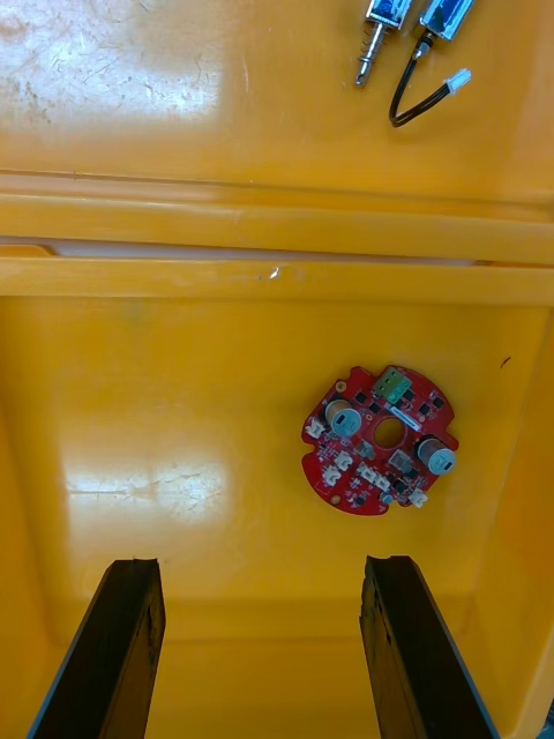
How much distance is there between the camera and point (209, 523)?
0.284 metres

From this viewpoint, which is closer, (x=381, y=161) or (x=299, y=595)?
(x=381, y=161)

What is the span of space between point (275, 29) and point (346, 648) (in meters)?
0.380

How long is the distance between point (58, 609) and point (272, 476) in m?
0.180

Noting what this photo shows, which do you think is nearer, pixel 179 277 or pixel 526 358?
pixel 179 277

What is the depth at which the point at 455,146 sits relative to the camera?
210 mm

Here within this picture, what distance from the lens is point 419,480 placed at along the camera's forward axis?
0.866ft

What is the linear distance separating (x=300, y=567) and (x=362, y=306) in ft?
0.590

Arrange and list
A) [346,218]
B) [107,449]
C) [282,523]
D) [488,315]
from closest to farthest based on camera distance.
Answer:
[346,218]
[488,315]
[107,449]
[282,523]

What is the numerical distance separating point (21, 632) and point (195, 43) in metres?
0.344

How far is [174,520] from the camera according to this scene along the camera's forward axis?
282 millimetres

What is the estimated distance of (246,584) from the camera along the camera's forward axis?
30.4 centimetres

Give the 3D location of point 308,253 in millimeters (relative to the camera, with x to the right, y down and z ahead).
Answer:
(16, -38, 165)

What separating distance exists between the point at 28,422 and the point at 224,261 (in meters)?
0.166

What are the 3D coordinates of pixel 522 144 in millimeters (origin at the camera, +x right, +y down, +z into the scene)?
(121, -101, 211)

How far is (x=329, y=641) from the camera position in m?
0.328

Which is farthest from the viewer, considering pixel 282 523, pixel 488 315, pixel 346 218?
pixel 282 523

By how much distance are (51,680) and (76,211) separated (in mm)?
321

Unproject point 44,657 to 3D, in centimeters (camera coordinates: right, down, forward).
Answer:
(-15.2, 20.6, 30.8)

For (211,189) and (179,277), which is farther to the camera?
(211,189)

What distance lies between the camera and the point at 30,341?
23.6 centimetres

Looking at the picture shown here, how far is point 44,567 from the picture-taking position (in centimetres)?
29.2

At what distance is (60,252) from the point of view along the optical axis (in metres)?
0.164
